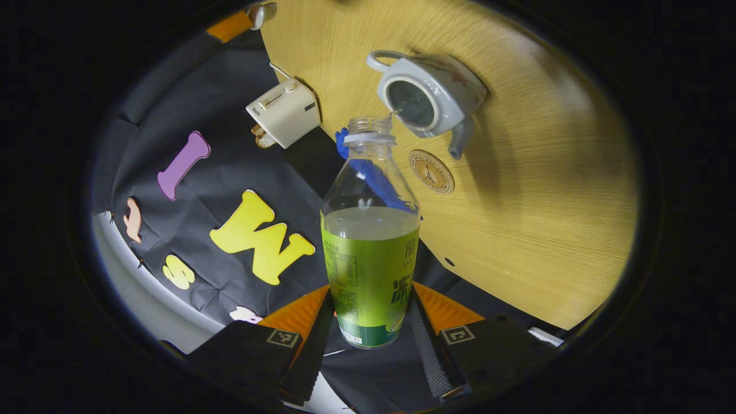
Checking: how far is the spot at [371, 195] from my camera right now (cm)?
roughly 8.8 cm

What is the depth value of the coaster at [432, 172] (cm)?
roughly 29.1 cm

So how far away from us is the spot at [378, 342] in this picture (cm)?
roughly 10.5 cm

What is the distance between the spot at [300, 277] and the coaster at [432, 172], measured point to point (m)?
roughly 0.634 m

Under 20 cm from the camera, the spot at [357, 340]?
yes

